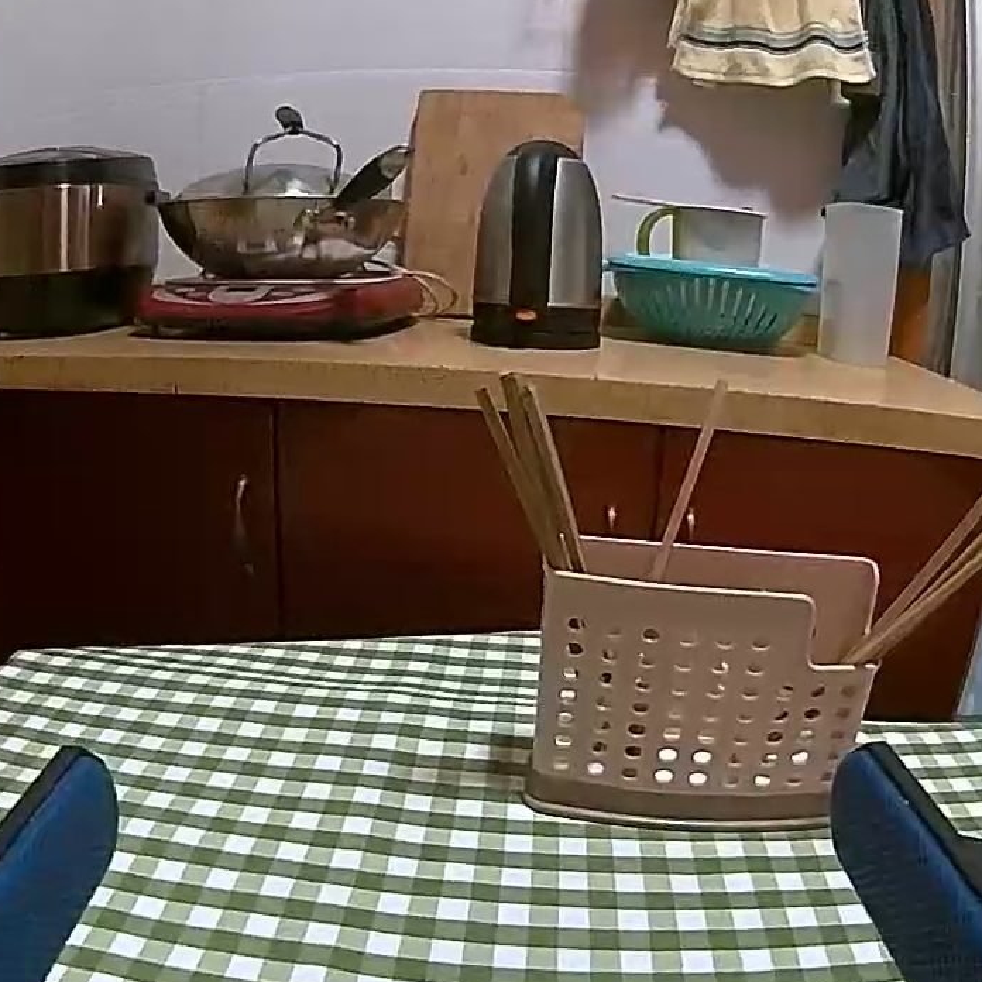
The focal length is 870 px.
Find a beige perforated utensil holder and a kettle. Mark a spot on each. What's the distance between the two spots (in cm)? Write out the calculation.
Beige perforated utensil holder: pixel (685, 700), depth ~ 43.2 cm
Kettle: pixel (543, 210), depth ~ 87.7 cm
Offset across the image ~ 41.6 cm
Depth offset = 87.7 - 43.2 = 44.5 cm
Distance = sqrt(offset across the image**2 + depth offset**2) = sqrt(41.6**2 + 44.5**2) = 60.9 cm
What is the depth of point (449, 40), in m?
1.21
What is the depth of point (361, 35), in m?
1.23
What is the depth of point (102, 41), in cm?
126.8
